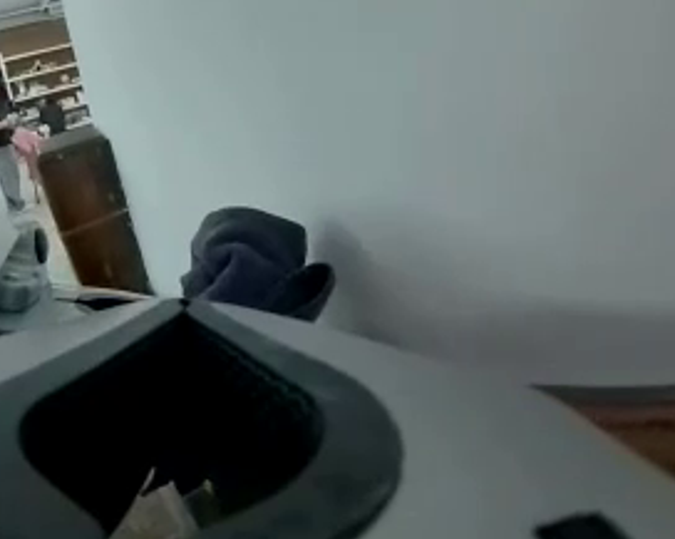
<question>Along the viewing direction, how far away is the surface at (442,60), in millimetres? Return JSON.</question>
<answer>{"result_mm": 123}</answer>
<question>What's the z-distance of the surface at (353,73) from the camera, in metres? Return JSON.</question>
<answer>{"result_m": 0.152}</answer>
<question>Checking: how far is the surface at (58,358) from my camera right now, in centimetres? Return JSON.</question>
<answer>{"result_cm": 7.1}</answer>
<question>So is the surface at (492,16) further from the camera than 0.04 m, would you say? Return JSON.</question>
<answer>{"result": true}</answer>
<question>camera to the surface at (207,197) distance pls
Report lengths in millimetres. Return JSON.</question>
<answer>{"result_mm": 342}</answer>
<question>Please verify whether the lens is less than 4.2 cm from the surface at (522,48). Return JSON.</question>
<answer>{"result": false}</answer>
